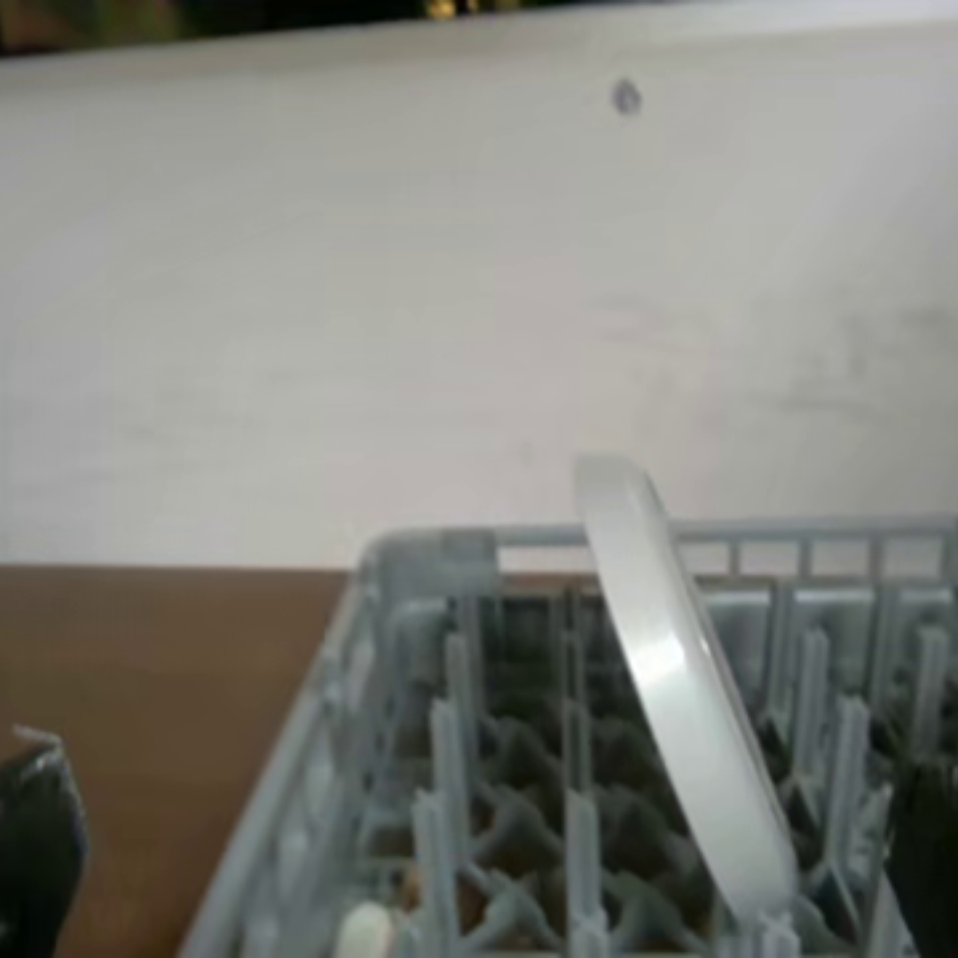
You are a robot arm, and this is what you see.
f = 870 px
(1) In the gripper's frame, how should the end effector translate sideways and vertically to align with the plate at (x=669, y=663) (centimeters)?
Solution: Move 5.2 centimetres right and 8.1 centimetres down.
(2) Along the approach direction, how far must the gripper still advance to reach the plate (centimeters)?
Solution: 13.3 centimetres more.
